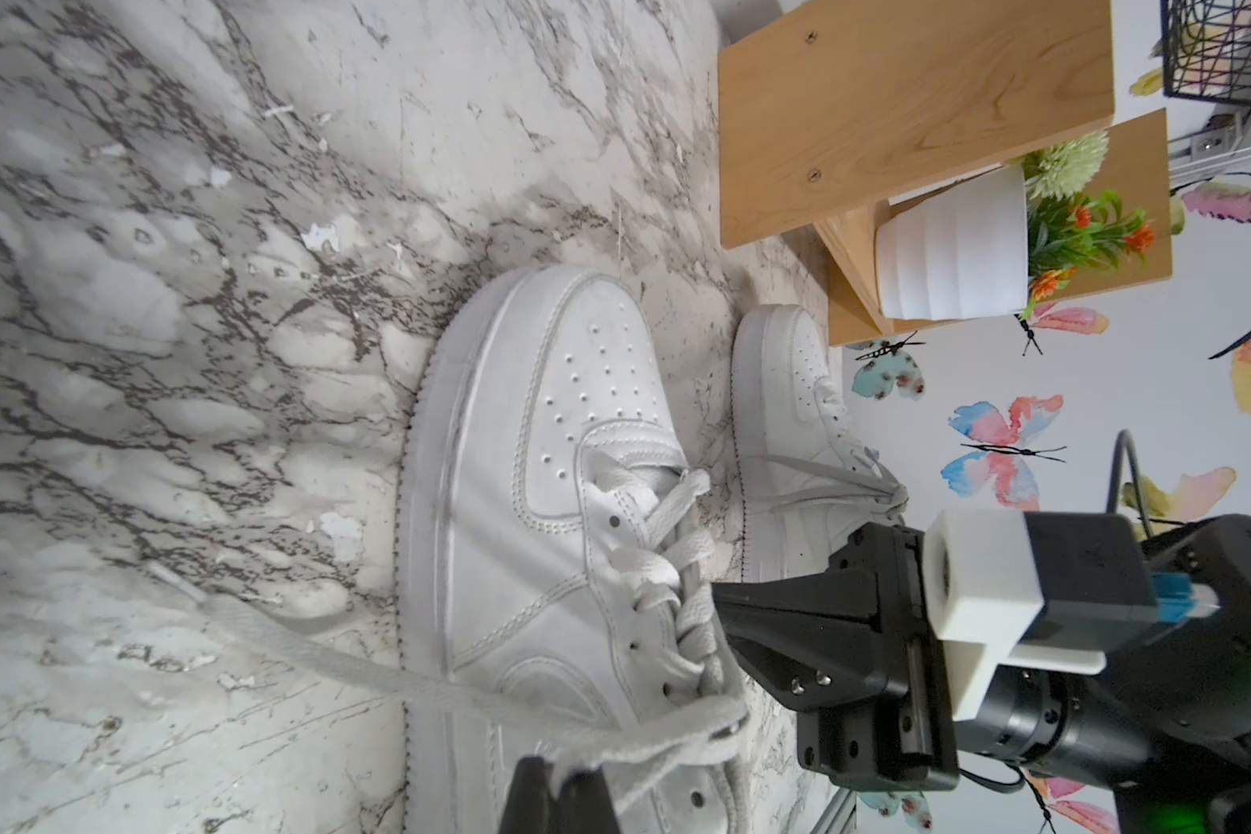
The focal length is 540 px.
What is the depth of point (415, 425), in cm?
19.1
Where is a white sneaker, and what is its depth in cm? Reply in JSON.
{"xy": [557, 607], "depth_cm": 15.9}
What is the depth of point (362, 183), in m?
0.186
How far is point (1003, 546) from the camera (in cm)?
14.3
